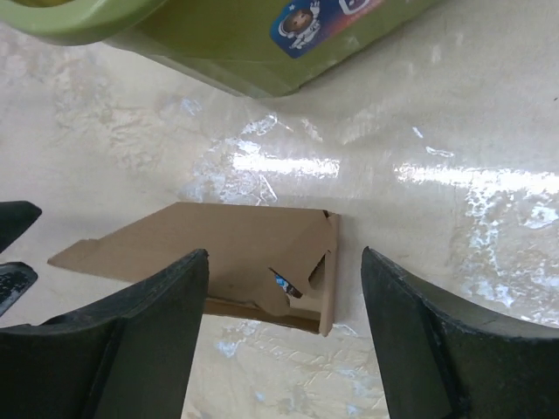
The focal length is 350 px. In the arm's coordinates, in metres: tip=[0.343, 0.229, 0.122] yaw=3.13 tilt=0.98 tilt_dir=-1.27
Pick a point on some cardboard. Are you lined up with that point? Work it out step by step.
Cardboard: at (253, 243)
Spot straight below the gripper: (347, 244)
Offset right in the image ≈ -0.033 m
Offset up in the image ≈ 0.003 m
Image right, in the arm's axes = (cos(yaw), sin(yaw)) = (cos(3.13), sin(3.13)) = (-1.000, 0.012)
Image up, in the arm's axes = (-sin(yaw), cos(yaw)) = (-0.012, -1.000)
Move = offset right × image right + offset up × image up = -0.033 × (-1.000, 0.012) + 0.003 × (-0.012, -1.000) = (0.033, -0.003) m
New position = tip + move = (0.343, 0.229) + (0.033, -0.003) = (0.376, 0.226) m
Distance to move = √(0.033² + (-0.003)²) = 0.033 m
Lined up (within 0.02 m)? 0.033 ≥ 0.02, so no
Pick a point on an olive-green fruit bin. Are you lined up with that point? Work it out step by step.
Olive-green fruit bin: at (257, 48)
Spot straight below the gripper: (347, 244)
Offset right in the image ≈ -0.017 m
Offset up in the image ≈ 0.100 m
Image right, in the arm's axes = (cos(yaw), sin(yaw)) = (cos(3.13), sin(3.13)) = (-1.000, 0.012)
Image up, in the arm's axes = (-sin(yaw), cos(yaw)) = (-0.012, -1.000)
Move = offset right × image right + offset up × image up = -0.017 × (-1.000, 0.012) + 0.100 × (-0.012, -1.000) = (0.016, -0.100) m
New position = tip + move = (0.343, 0.229) + (0.016, -0.100) = (0.359, 0.129) m
Distance to move = √(0.016² + (-0.100)²) = 0.101 m
Lined up (within 0.02 m)? 0.101 ≥ 0.02, so no
